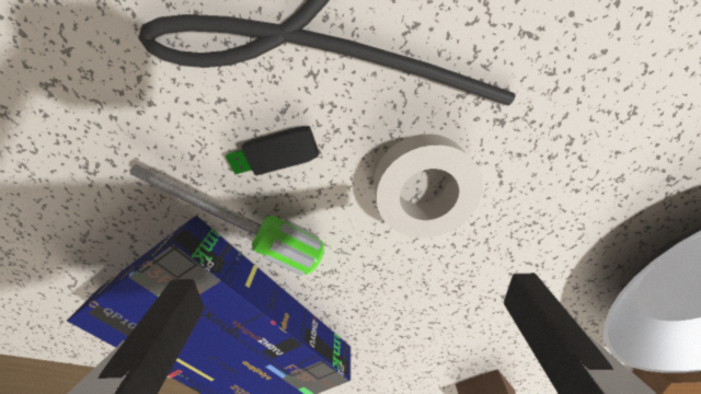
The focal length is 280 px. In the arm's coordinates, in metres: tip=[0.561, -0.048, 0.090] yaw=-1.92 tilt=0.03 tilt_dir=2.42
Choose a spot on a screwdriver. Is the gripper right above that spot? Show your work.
Screwdriver: pixel (271, 235)
Going straight down, the gripper lands at: (352, 176)
Error right in the image ≈ -0.048 m
Error up in the image ≈ -0.027 m
Image right, in the arm's axes = (cos(yaw), sin(yaw)) = (cos(-1.92), sin(-1.92)) = (-0.342, -0.940)
Image up, in the arm's axes = (-sin(yaw), cos(yaw)) = (0.940, -0.342)
Move = error right × image right + error up × image up = -0.048 × (-0.342, -0.940) + (-0.027) × (0.940, -0.342) = (-0.009, 0.054) m
Goal = tip + move = (0.561, -0.048) + (-0.009, 0.054) = (0.552, 0.006) m
Length of the move = √((-0.009)² + 0.054²) = 0.055 m
Lined up (within 0.02 m)? 0.055 ≥ 0.02, so no
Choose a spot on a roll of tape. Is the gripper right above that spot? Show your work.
Roll of tape: pixel (438, 208)
Going straight down, the gripper lands at: (352, 176)
Error right in the image ≈ 0.050 m
Error up in the image ≈ -0.016 m
Image right, in the arm's axes = (cos(yaw), sin(yaw)) = (cos(-1.92), sin(-1.92)) = (-0.342, -0.940)
Image up, in the arm's axes = (-sin(yaw), cos(yaw)) = (0.940, -0.342)
Move = error right × image right + error up × image up = 0.050 × (-0.342, -0.940) + (-0.016) × (0.940, -0.342) = (-0.032, -0.042) m
Goal = tip + move = (0.561, -0.048) + (-0.032, -0.042) = (0.529, -0.090) m
Length of the move = √((-0.032)² + (-0.042)²) = 0.053 m
Lined up (within 0.02 m)? 0.053 ≥ 0.02, so no
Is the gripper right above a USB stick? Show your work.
USB stick: pixel (275, 151)
Going straight down, the gripper lands at: (352, 176)
Error right in the image ≈ -0.041 m
Error up in the image ≈ 0.020 m
Image right, in the arm's axes = (cos(yaw), sin(yaw)) = (cos(-1.92), sin(-1.92)) = (-0.342, -0.940)
Image up, in the arm's axes = (-sin(yaw), cos(yaw)) = (0.940, -0.342)
Move = error right × image right + error up × image up = -0.041 × (-0.342, -0.940) + 0.020 × (0.940, -0.342) = (0.033, 0.032) m
Goal = tip + move = (0.561, -0.048) + (0.033, 0.032) = (0.594, -0.016) m
Length of the move = √(0.033² + 0.032²) = 0.046 m
Lined up (within 0.02 m)? 0.046 ≥ 0.02, so no
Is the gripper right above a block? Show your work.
Block: pixel (670, 381)
Going straight down, the gripper lands at: (352, 176)
Error right in the image ≈ 0.260 m
Error up in the image ≈ -0.179 m
Image right, in the arm's axes = (cos(yaw), sin(yaw)) = (cos(-1.92), sin(-1.92)) = (-0.342, -0.940)
Image up, in the arm's axes = (-sin(yaw), cos(yaw)) = (0.940, -0.342)
Move = error right × image right + error up × image up = 0.260 × (-0.342, -0.940) + (-0.179) × (0.940, -0.342) = (-0.257, -0.183) m
Goal = tip + move = (0.561, -0.048) + (-0.257, -0.183) = (0.304, -0.231) m
Length of the move = √((-0.257)² + (-0.183)²) = 0.315 m
Lined up (within 0.02 m)? 0.315 ≥ 0.02, so no
